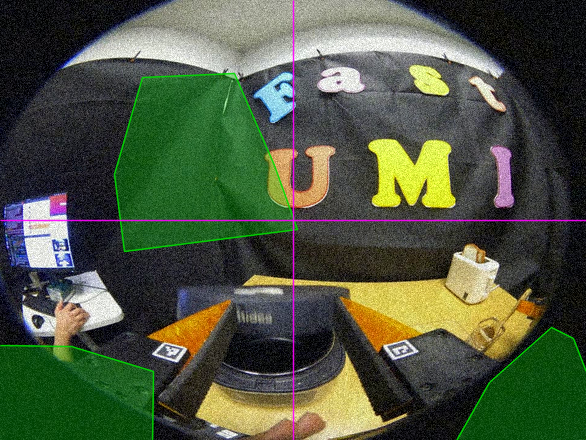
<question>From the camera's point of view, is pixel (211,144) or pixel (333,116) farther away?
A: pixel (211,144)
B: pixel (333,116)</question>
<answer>A</answer>
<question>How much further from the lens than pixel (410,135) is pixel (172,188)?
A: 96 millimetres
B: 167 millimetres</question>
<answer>B</answer>
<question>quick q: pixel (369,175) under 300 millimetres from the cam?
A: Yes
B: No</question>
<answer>B</answer>
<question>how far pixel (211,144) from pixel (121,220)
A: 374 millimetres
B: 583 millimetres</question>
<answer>B</answer>
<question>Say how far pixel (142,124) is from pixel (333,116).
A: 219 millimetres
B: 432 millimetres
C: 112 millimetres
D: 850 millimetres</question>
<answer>D</answer>
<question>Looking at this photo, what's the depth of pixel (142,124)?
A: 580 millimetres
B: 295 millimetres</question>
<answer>A</answer>
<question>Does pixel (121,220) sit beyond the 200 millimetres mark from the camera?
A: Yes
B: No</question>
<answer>A</answer>
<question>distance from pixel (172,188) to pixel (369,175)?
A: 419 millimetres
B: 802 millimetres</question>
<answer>B</answer>
